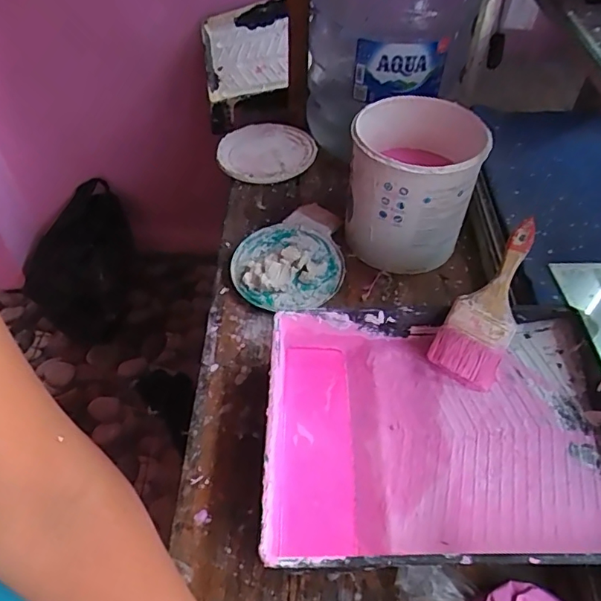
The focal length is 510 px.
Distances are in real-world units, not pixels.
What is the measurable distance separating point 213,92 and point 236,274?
0.540 m

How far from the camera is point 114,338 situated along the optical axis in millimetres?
1523

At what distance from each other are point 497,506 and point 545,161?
636 mm

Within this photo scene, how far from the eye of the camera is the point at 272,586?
0.483 meters

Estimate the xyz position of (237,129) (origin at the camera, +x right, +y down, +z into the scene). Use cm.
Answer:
(-12.7, -34.5, 103.4)

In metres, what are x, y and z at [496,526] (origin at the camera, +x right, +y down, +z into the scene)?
(0.181, 0.208, 0.473)

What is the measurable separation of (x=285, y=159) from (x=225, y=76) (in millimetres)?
355

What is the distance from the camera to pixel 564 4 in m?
0.586

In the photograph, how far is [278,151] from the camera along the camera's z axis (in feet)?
3.089

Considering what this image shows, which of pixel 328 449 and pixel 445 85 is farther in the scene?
pixel 445 85

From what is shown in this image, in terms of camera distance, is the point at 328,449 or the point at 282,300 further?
the point at 282,300

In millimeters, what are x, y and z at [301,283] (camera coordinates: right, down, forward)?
(2, -25, 720)

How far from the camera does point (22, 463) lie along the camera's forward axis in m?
0.237

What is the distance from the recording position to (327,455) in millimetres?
555

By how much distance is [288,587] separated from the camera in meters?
0.484

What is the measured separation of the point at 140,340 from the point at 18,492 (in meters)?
1.320

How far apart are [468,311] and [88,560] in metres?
0.447

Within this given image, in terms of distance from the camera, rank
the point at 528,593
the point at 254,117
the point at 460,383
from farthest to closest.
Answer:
1. the point at 254,117
2. the point at 460,383
3. the point at 528,593

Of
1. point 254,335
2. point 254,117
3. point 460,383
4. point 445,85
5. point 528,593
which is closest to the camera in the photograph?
point 528,593

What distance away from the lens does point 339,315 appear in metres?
0.604

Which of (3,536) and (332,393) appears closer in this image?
(3,536)

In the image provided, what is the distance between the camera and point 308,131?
0.958 metres

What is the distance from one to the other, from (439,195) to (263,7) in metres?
0.790
